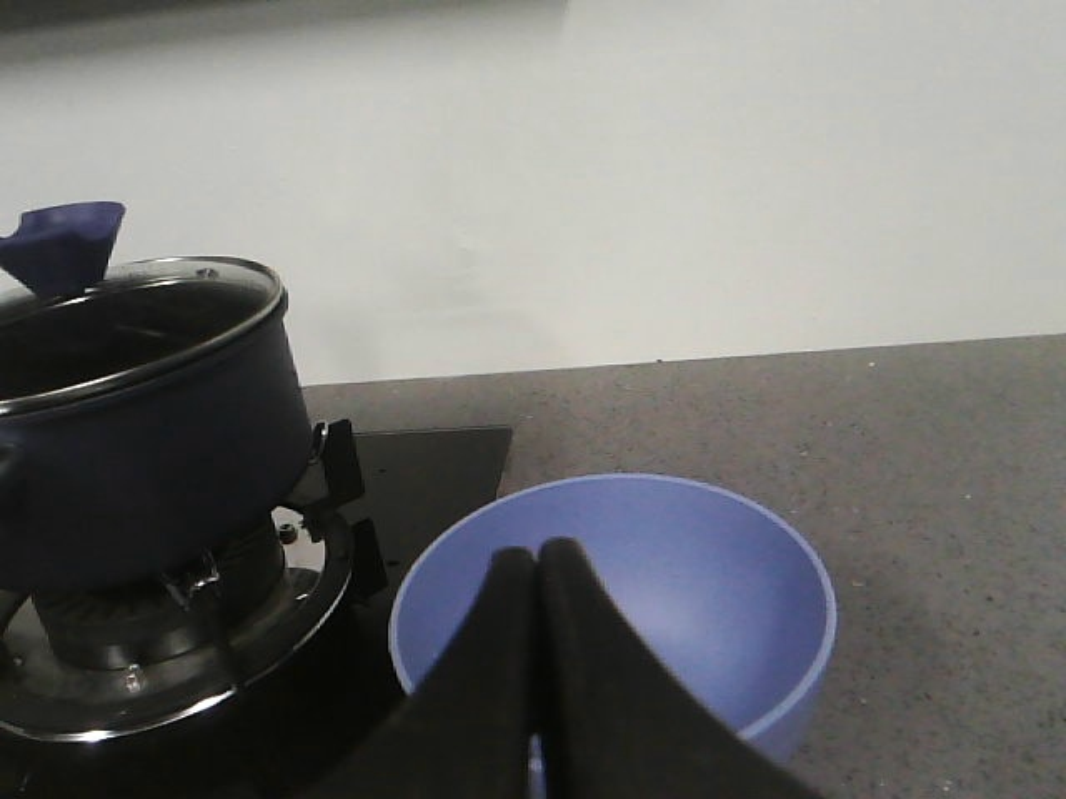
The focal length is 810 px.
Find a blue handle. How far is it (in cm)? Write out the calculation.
Pixel: (57, 253)
Edge pixels: (58, 207), (69, 294)
Size in pixels = √((69 - 58)² + (294 - 207)²) = 88 px
Actual size ≈ 3.9 cm
Distance = focal length × actual size / size in pixels = 810 × 3.9 / 88 = 35.9 cm
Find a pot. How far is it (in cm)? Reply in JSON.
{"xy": [157, 428], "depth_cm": 30.1}
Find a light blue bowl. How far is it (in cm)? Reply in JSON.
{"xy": [723, 590], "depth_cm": 33.2}
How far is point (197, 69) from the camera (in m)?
0.571
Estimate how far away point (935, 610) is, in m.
0.358
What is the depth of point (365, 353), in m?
0.656
